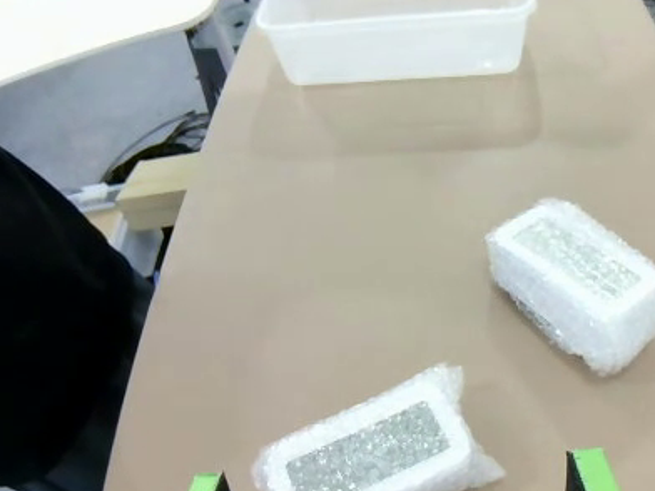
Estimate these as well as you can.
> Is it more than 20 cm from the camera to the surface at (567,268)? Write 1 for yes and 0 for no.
1
